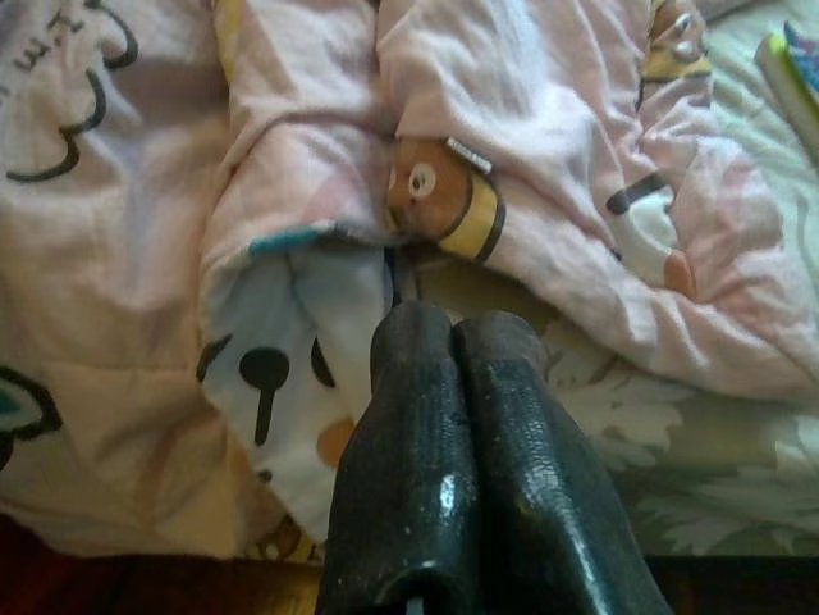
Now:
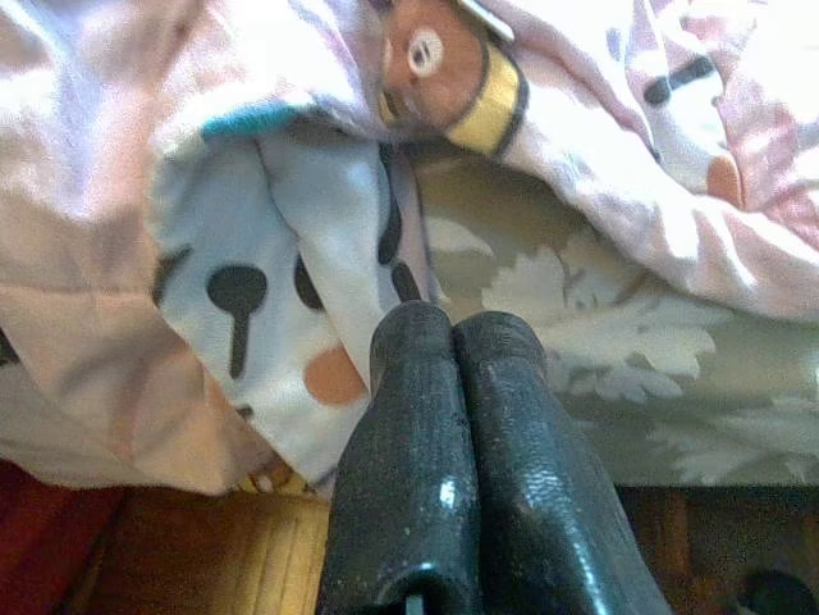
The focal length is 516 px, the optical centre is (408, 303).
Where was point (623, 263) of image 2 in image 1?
[594, 348]
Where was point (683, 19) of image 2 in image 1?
[639, 145]
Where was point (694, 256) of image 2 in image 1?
[654, 341]
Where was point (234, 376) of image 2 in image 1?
[259, 443]
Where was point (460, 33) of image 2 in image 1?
[450, 167]
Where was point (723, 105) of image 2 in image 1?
[675, 213]
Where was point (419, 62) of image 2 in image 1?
[417, 188]
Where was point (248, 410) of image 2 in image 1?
[268, 474]
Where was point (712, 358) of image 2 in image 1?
[680, 431]
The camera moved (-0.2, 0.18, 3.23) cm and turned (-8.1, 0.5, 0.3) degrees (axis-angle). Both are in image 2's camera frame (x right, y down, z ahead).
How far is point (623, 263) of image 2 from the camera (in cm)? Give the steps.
Same point in image 1: (594, 348)
Lens distortion: small
Without the rotation = (594, 348) rotated by (8.1, -0.5, -0.3) degrees = (589, 274)
Shift in x = 589 - 623 = -34 px
Pixels from centre = 589 - 408 = 181 px
Depth = (focal length * move right - pixels from centre * move ahead) / shift = (516 * (-0.2) - 181 * 3.23) / (-34) = (-103.2 - 584.63) / (-34) = -687.83 / (-34) = 20.2 cm
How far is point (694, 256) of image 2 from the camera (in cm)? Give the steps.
Same point in image 1: (654, 341)
Lens distortion: small
Without the rotation = (654, 341) rotated by (8.1, -0.5, -0.3) degrees = (648, 267)
Shift in x = 648 - 694 = -46 px
Pixels from centre = 648 - 408 = 240 px
Depth = (focal length * move right - pixels from centre * move ahead) / shift = (516 * (-0.2) - 240 * 3.23) / (-46) = (-103.2 - 775.2) / (-46) = -878.4 / (-46) = 19.1 cm
